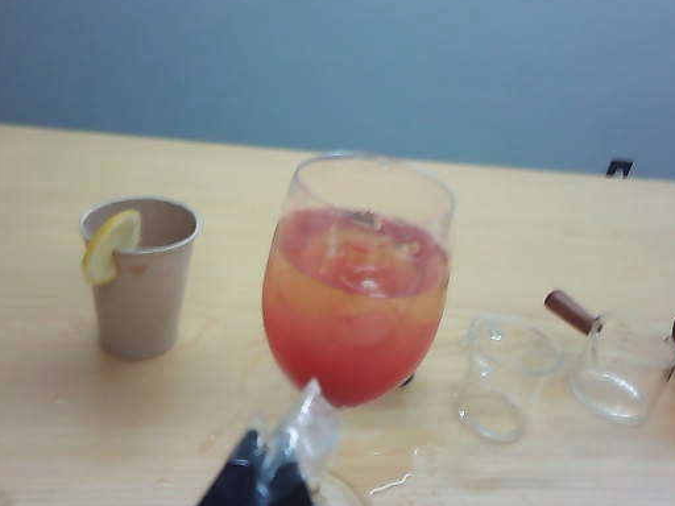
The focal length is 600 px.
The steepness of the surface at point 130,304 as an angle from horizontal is 81°.
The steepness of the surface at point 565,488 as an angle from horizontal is 0°.
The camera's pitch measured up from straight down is 61°.
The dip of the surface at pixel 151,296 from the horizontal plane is 82°.
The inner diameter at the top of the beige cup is 7.0 cm.
